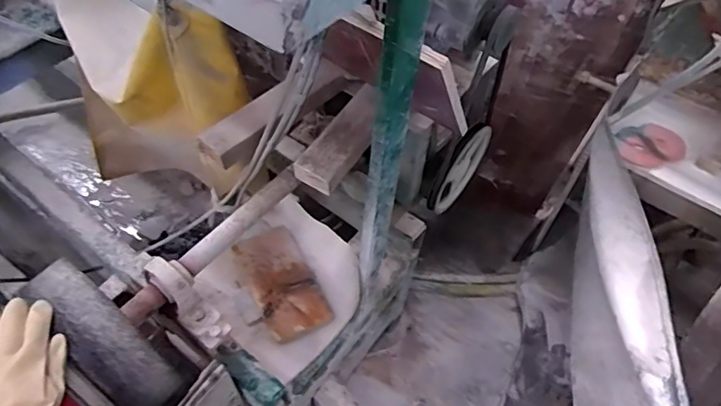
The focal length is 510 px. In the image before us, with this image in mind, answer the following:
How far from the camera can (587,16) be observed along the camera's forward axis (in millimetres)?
1051

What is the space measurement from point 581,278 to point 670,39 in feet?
1.602

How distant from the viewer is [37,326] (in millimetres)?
606

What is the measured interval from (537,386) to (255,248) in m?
0.786

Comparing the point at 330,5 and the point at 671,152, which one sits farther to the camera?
the point at 671,152

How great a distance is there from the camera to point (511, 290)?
4.863ft

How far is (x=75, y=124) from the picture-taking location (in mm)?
1691

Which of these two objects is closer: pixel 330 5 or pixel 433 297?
pixel 330 5

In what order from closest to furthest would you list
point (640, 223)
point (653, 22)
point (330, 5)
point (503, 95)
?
point (330, 5)
point (640, 223)
point (653, 22)
point (503, 95)

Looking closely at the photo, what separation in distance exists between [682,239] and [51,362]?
1.485 meters

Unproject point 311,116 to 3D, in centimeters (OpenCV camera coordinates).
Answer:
(-10.0, -17.6, 104.9)

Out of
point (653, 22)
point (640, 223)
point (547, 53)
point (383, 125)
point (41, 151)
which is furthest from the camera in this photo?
point (41, 151)

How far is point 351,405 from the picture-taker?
103.6 centimetres

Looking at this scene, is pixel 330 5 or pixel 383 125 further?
pixel 383 125

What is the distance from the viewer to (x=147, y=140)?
126.4 centimetres

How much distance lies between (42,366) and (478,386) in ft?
3.464

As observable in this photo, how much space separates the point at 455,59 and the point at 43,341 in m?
0.804

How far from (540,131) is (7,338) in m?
1.219

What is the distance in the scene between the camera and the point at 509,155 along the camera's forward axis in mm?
1433

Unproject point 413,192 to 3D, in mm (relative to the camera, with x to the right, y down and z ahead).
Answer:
(106, -22, 1027)

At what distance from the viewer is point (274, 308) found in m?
0.977

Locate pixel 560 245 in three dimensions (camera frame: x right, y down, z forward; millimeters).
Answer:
(589, 125, 1510)

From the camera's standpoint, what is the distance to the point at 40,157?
5.049 feet
